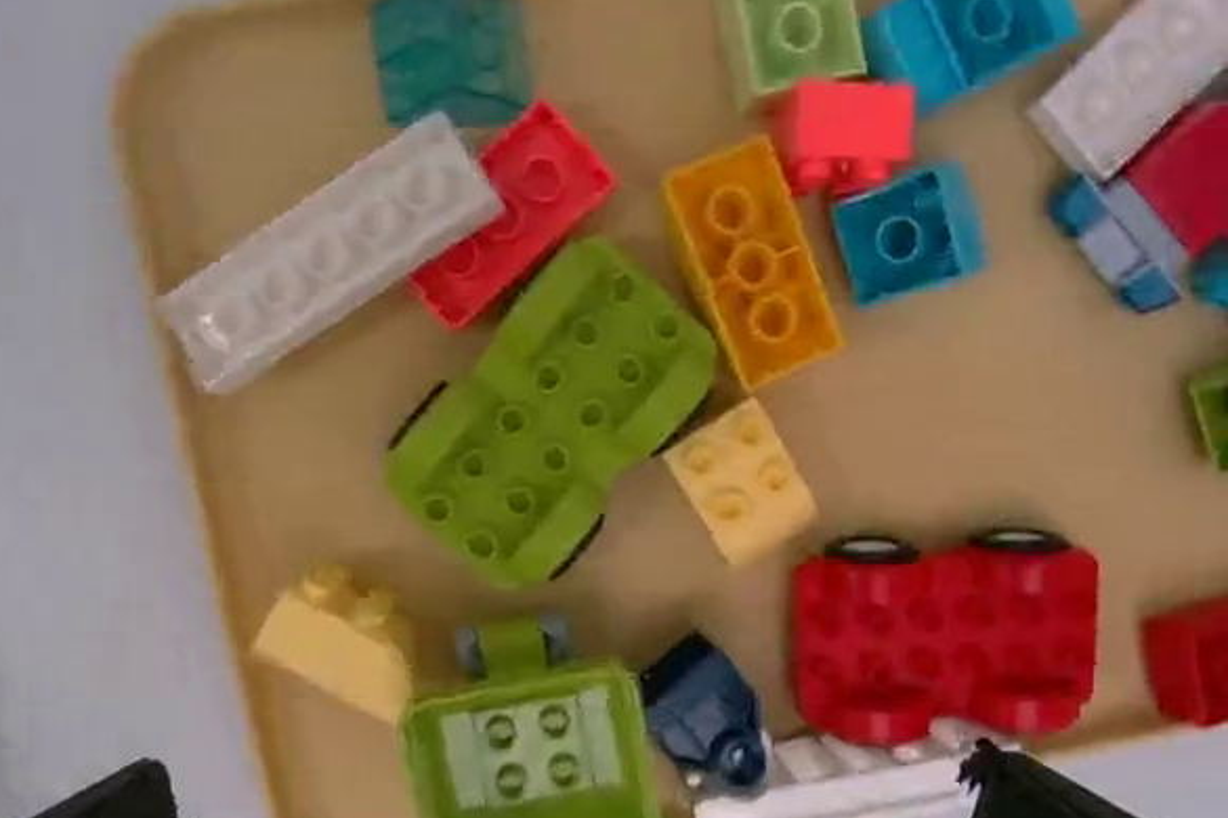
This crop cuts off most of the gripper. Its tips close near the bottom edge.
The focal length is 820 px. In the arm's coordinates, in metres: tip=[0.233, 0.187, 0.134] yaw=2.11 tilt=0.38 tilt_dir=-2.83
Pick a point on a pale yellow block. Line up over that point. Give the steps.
Pale yellow block: at (735, 470)
Going straight down, the gripper lands at: (532, 588)
Error right in the image ≈ 0.060 m
Error up in the image ≈ 0.033 m
Image right, in the arm's axes = (cos(yaw), sin(yaw)) = (cos(2.11), sin(2.11)) = (-0.513, 0.858)
Image up, in the arm's axes = (-sin(yaw), cos(yaw)) = (-0.858, -0.513)
Move = error right × image right + error up × image up = 0.060 × (-0.513, 0.858) + 0.033 × (-0.858, -0.513) = (-0.059, 0.035) m
Target = tip + move = (0.233, 0.187) + (-0.059, 0.035) = (0.174, 0.222) m
Length of the move = √((-0.059)² + 0.035²) = 0.069 m
Lined up before moving (within 0.02 m)? 0.069 ≥ 0.02, so no
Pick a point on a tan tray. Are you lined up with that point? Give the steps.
Tan tray: at (1002, 393)
Going straight down, the gripper lands at: (532, 588)
Error right in the image ≈ 0.154 m
Error up in the image ≈ 0.056 m
Image right, in the arm's axes = (cos(yaw), sin(yaw)) = (cos(2.11), sin(2.11)) = (-0.513, 0.858)
Image up, in the arm's axes = (-sin(yaw), cos(yaw)) = (-0.858, -0.513)
Move = error right × image right + error up × image up = 0.154 × (-0.513, 0.858) + 0.056 × (-0.858, -0.513) = (-0.127, 0.103) m
Target = tip + move = (0.233, 0.187) + (-0.127, 0.103) = (0.106, 0.290) m
Length of the move = √((-0.127)² + 0.103²) = 0.164 m
Lined up (within 0.02 m)? 0.164 ≥ 0.02, so no
